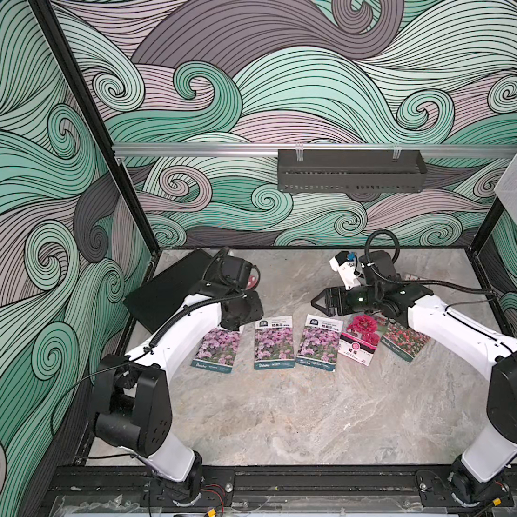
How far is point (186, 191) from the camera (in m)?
1.10
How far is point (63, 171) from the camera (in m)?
0.80
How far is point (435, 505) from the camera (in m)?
0.73
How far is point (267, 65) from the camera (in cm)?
82.5
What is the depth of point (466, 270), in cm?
117.8
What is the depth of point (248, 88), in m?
0.86
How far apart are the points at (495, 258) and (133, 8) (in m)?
1.24
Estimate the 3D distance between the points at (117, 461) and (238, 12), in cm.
105.7
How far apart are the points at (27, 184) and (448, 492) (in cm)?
110.5
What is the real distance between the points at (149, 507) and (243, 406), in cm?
28.0
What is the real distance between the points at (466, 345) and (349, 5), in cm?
73.7
